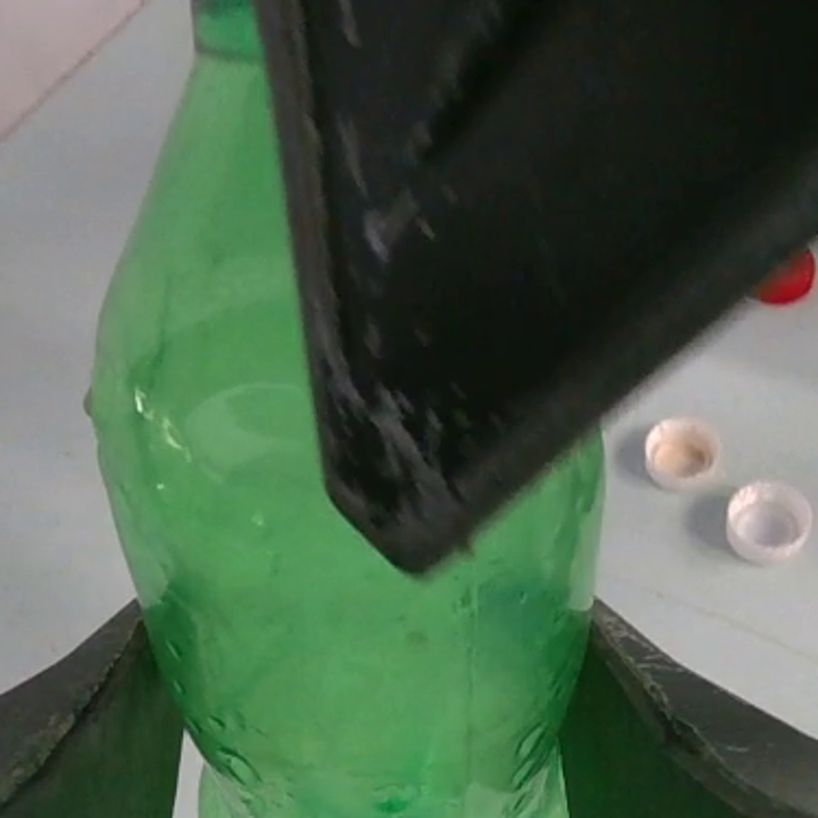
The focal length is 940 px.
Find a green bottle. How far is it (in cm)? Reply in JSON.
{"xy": [371, 686], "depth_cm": 9.9}
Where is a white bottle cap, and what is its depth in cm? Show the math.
Location: (771, 511)
Endpoints: (727, 522), (812, 522)
Size in pixels = 812 − 727 = 85 px
Real size ≈ 3.2 cm
Distance from the camera = focal length × real size ÷ size in pixels = 940 × 3.2 ÷ 85 = 35.4 cm
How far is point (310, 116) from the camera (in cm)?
6.4
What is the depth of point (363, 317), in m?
0.069
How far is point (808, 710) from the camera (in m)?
0.334
